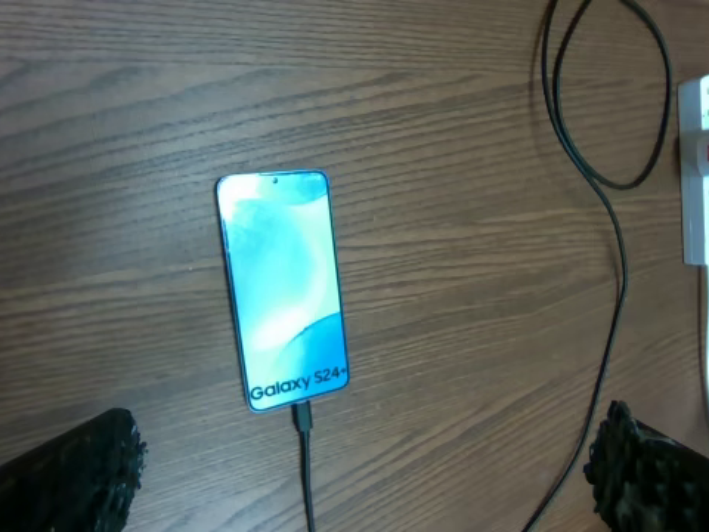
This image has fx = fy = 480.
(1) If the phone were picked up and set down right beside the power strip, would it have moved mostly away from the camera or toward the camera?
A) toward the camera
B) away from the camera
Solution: B)
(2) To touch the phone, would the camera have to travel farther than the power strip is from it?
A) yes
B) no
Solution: B)
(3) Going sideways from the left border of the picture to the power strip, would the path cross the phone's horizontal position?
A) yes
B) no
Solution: A)
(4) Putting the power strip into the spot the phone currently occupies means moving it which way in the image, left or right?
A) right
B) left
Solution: B)
